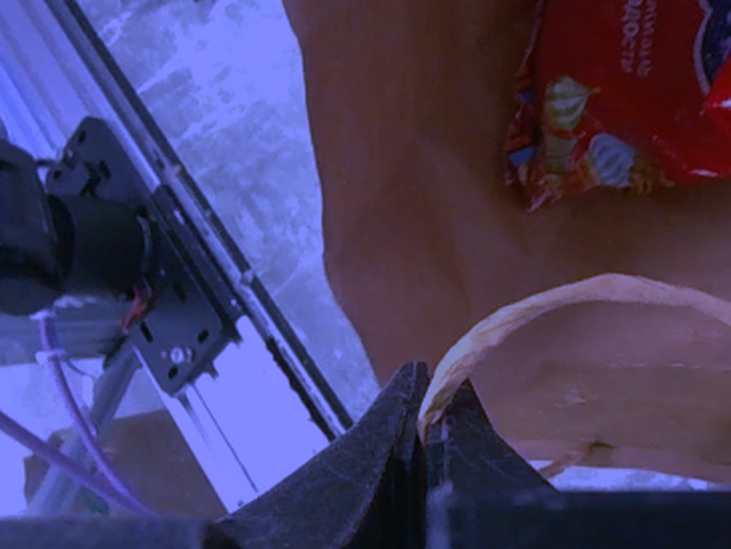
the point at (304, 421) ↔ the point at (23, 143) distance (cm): 33
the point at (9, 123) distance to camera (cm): 64
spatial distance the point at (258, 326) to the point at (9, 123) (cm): 29
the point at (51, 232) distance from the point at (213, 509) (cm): 20
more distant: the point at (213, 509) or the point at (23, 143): point at (23, 143)
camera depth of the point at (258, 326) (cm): 49
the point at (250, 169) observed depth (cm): 50
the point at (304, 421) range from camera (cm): 47
